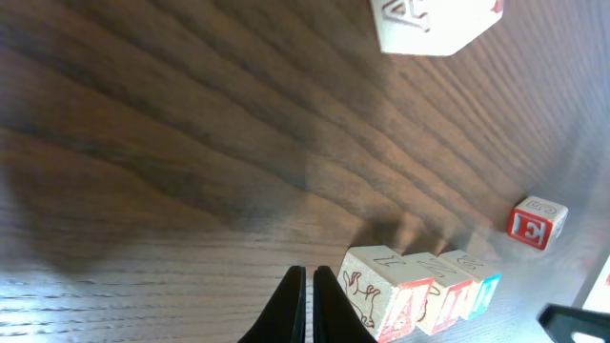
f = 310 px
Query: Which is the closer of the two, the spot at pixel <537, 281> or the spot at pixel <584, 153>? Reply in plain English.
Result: Looking at the spot at pixel <537, 281> and the spot at pixel <584, 153>, what sits nearer the lens is the spot at pixel <584, 153>.
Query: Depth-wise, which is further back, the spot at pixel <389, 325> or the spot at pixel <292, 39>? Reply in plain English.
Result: Out of the spot at pixel <389, 325> and the spot at pixel <292, 39>, the one further from the camera is the spot at pixel <389, 325>.
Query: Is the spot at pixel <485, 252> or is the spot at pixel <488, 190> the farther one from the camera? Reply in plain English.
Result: Between the spot at pixel <488, 190> and the spot at pixel <485, 252>, the one that lies farther from the camera is the spot at pixel <485, 252>.
